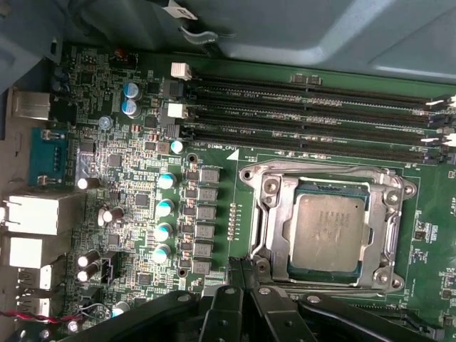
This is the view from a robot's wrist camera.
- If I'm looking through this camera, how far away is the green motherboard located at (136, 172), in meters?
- about 0.162 meters
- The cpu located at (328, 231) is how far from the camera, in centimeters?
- about 15.8 centimeters
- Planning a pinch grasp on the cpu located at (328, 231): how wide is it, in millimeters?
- about 41 millimeters
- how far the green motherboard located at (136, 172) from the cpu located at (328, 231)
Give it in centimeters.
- about 11.4 centimeters
